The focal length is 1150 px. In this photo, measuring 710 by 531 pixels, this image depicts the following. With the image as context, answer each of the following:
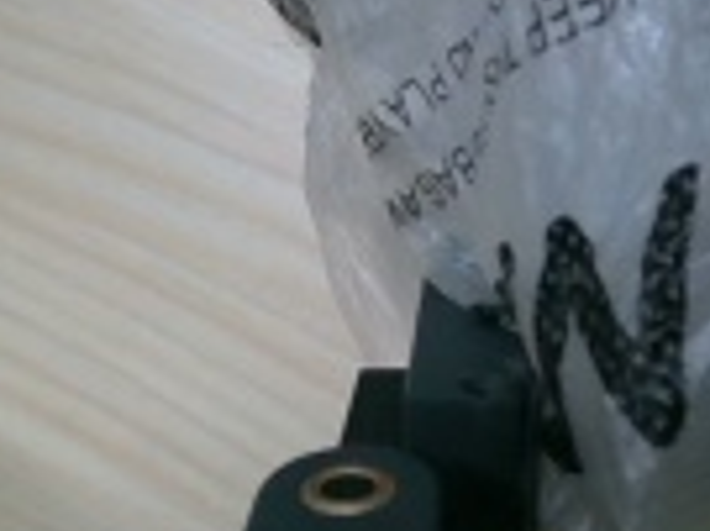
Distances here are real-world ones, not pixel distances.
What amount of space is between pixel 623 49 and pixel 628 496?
0.092 ft

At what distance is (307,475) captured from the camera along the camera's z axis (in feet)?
0.245

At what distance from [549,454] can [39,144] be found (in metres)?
0.241

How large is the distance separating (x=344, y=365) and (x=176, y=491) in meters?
0.045

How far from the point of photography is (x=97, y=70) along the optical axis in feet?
0.988

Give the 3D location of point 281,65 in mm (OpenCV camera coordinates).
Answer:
(-17, -50, 292)

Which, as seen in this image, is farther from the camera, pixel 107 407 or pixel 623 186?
pixel 107 407

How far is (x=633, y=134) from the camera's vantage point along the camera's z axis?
0.220 ft

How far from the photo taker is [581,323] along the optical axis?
0.230 ft

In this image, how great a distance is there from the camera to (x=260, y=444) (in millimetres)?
255

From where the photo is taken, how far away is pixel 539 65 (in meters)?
0.070

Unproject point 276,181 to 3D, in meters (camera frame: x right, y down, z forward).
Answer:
(-0.018, -0.020, 0.280)

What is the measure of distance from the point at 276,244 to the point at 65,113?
0.223 feet

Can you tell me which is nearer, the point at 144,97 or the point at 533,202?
the point at 533,202

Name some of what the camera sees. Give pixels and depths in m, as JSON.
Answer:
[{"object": "bag", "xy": [670, 76], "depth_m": 0.066}]

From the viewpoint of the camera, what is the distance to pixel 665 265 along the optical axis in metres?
0.068

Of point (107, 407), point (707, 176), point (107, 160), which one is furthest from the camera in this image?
point (107, 160)

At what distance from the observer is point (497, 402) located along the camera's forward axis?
7.7 cm
